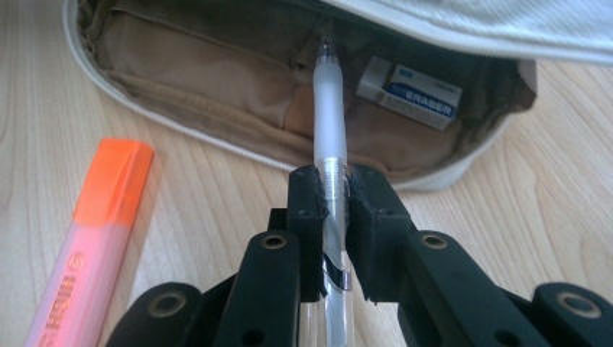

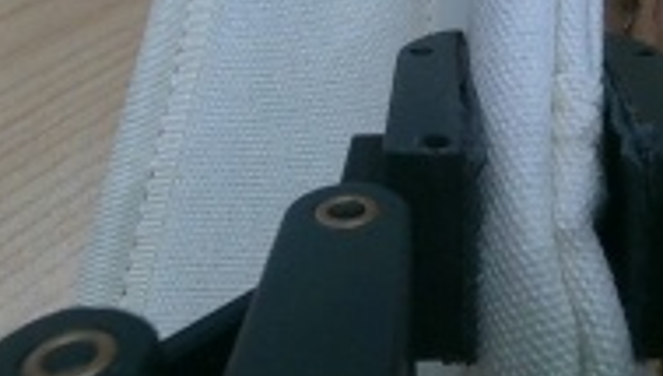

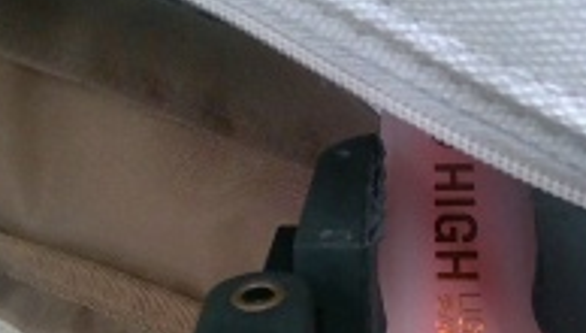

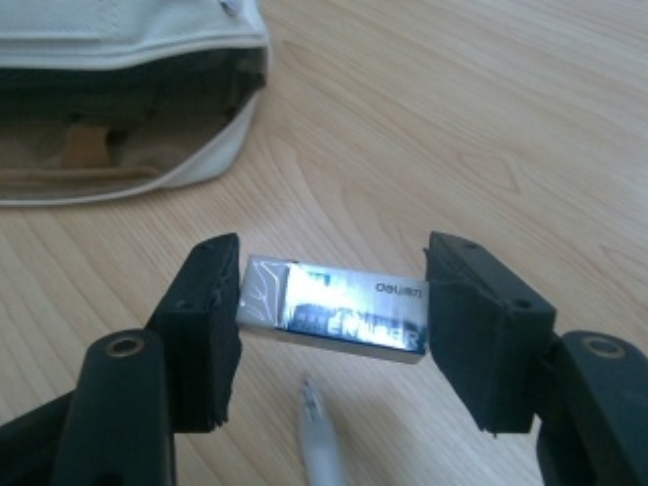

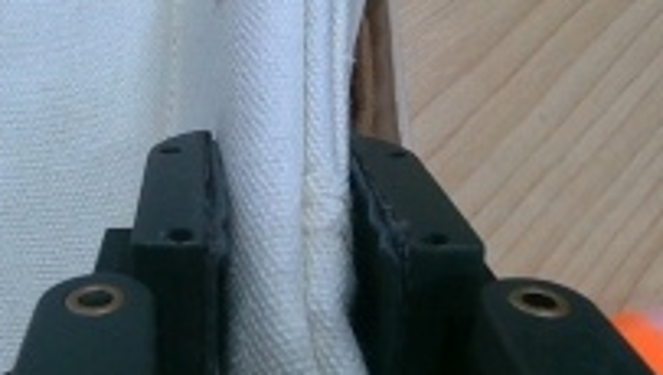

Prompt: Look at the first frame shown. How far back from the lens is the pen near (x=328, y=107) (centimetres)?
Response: about 10 cm

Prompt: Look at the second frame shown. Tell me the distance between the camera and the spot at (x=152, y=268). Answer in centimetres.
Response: about 15 cm

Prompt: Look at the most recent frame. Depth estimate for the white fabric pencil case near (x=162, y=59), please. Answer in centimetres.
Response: about 17 cm

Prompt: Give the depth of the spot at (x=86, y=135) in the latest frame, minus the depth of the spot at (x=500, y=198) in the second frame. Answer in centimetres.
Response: 7 cm

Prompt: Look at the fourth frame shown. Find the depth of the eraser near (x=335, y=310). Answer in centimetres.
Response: about 8 cm

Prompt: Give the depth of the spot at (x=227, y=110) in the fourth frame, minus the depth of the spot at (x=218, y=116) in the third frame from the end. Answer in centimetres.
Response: 7 cm

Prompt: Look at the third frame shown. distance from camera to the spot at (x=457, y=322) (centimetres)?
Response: about 8 cm

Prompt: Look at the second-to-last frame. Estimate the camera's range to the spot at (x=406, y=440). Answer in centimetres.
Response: about 14 cm

